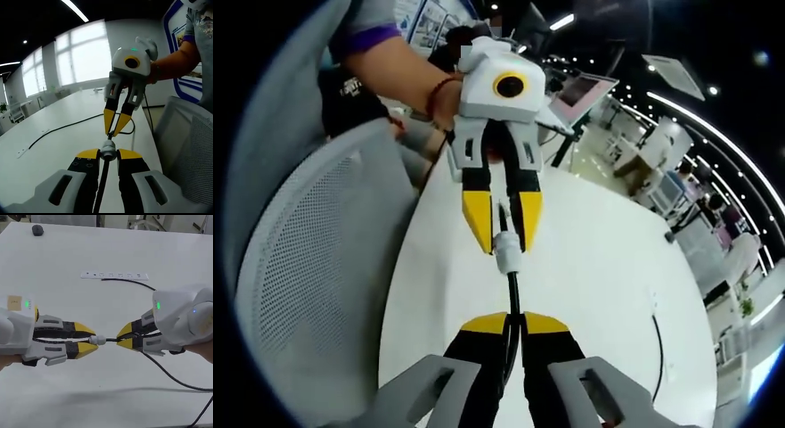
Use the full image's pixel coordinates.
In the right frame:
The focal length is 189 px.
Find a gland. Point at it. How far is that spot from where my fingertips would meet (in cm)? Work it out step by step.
Where the fingertips would meet: at (514, 309), depth ~ 12.5 cm
Gland: at (505, 245), depth ~ 13.6 cm
Ahead = object depth - fingertip depth = 13.6 - 12.5 = 1.1 cm
Right of the fingertips ~ -0.7 cm
Down from the fingertips ~ -4.5 cm
Straight-line distance = sqrt(ahead**2 + right**2 + down**2) = sqrt(1.1**2 + (-0.7)**2 + (-4.5)**2) = 4.7 cm
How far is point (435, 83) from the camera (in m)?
0.209
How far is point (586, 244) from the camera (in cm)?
42.6
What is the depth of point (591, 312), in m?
0.302
